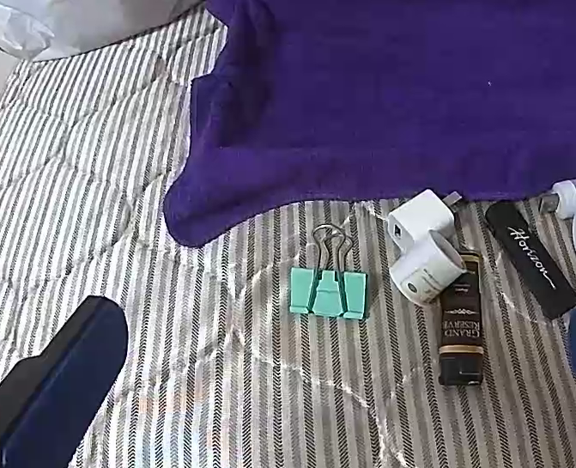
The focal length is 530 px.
**Question:** How far from the camera would you say the surface at x=107, y=88 is in mm? Roughly is fine. Tell me briefly.
**Answer:** Approximately 425 mm.

**Question:** Of the surface at x=219, y=436 and the surface at x=281, y=273, which is a longer way from the camera? Answer in a sentence.
**Answer:** The surface at x=281, y=273 is further away.

**Question:** How far from the camera would you say the surface at x=320, y=49 is in mm? Roughly is fine. Answer in a sentence.
**Answer:** It's roughly 405 mm from the lens.

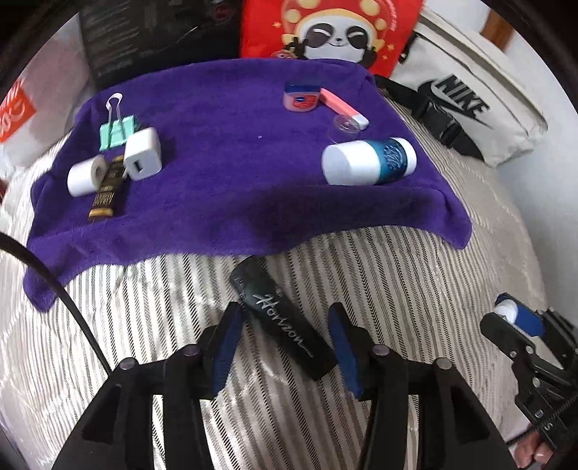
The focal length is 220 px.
**Question:** How far from the camera would you say the surface at x=193, y=262 is in mm? Roughly is fine. Tell me briefly.
**Answer:** Approximately 131 mm.

**Question:** Of the surface at x=356, y=305 and the surface at x=266, y=397, which is a longer way from the camera? Answer in a sentence.
**Answer:** The surface at x=356, y=305 is further away.

**Question:** How far from the camera would you say the surface at x=268, y=357 is in mm? Roughly is fine. Answer in a sentence.
**Answer:** It's roughly 117 mm from the lens.

